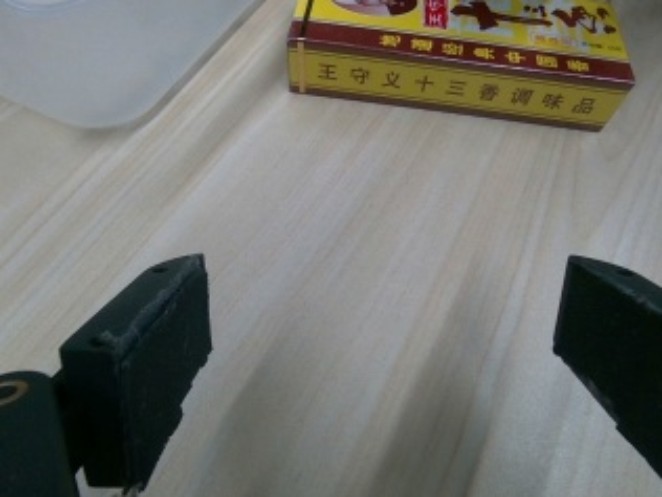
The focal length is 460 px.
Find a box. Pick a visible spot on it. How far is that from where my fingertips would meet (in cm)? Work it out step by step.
Where the fingertips would meet: pixel (382, 282), depth ≈ 11.4 cm
Box: pixel (514, 59), depth ≈ 15.6 cm
Ahead = object depth - fingertip depth = 15.6 - 11.4 = 4.2 cm
Right of the fingertips ≈ 4.9 cm
Down from the fingertips ≈ -7.4 cm
Straight-line distance = √(ahead² + right² + down²) = √(4.2² + 4.9² + (-7.4)²) = 9.8 cm
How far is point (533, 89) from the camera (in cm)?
16.0
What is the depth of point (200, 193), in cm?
14.9
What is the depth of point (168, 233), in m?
0.141
